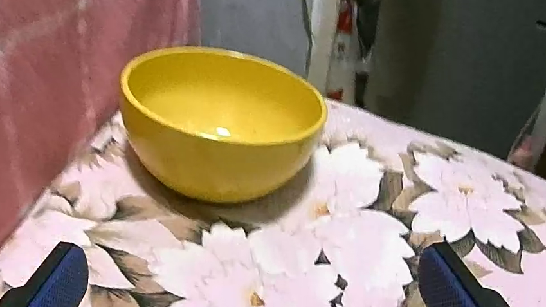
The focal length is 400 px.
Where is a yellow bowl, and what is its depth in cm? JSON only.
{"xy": [240, 154], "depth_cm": 20.8}
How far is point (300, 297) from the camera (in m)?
0.199
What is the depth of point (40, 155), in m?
0.225
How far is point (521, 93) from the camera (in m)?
1.031
